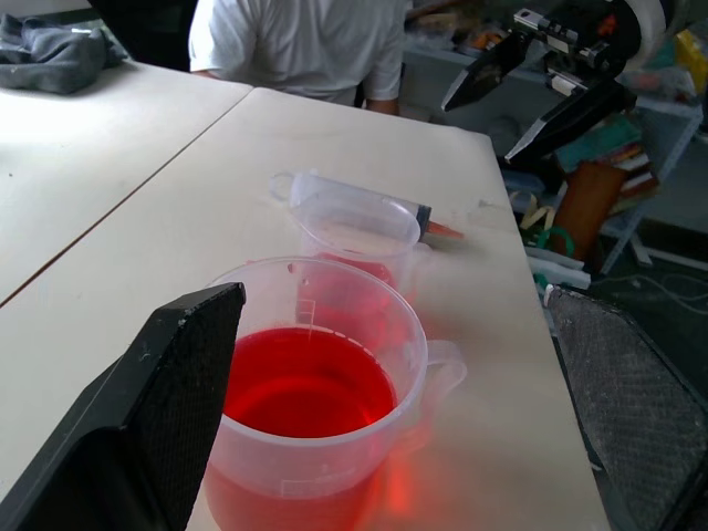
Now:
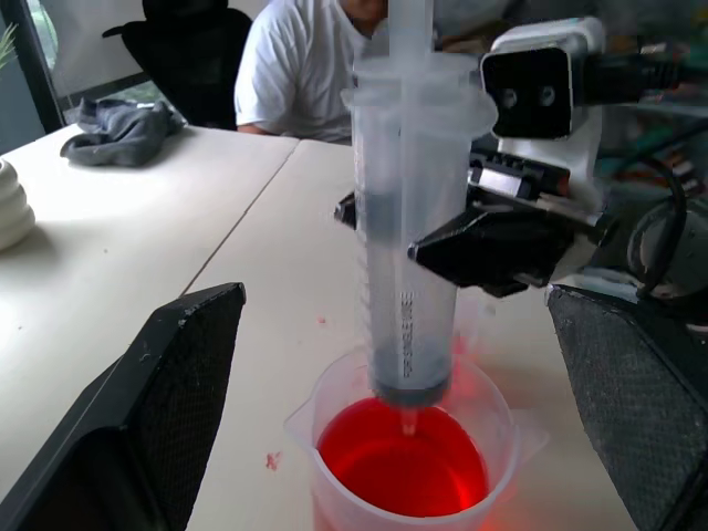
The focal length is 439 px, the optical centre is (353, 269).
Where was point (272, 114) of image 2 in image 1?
[229, 62]
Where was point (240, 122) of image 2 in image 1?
[194, 68]
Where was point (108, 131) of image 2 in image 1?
[32, 51]
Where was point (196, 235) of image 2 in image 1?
[121, 167]
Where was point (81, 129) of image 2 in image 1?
[1, 48]
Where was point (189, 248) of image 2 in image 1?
[112, 180]
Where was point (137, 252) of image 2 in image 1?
[50, 179]
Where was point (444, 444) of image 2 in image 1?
[357, 381]
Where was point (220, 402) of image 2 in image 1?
on the gripper
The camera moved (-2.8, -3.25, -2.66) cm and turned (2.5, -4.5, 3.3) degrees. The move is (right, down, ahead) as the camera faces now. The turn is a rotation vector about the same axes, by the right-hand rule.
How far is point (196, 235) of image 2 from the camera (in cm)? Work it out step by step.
Match in image 1: (121, 167)
Lens distortion: small
With the camera's turn undone = (121, 167) rotated by (-2.5, 4.5, -3.3) degrees = (160, 202)
Shift in x = 160 − 196 = -36 px
Pixels from centre = 160 − 353 = -193 px
Depth = (focal length × move right − pixels from centre × move ahead) / shift = (439 × (-2.8) − (-193) × (-2.66)) / (-36) = (-1229.2 − 513.38) / (-36) = -1742.58 / (-36) = 48.4 cm
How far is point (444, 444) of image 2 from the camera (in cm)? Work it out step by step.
Match in image 1: (357, 381)
Lens distortion: small
With the camera's turn undone = (357, 381) rotated by (-2.5, 4.5, -3.3) degrees = (399, 401)
Shift in x = 399 − 444 = -45 px
Pixels from centre = 399 − 353 = 46 px
Depth = (focal length × move right − pixels from centre × move ahead) / shift = (439 × (-2.8) − 46 × (-2.66)) / (-45) = (-1229.2 − (-122.36)) / (-45) = -1106.84 / (-45) = 24.6 cm
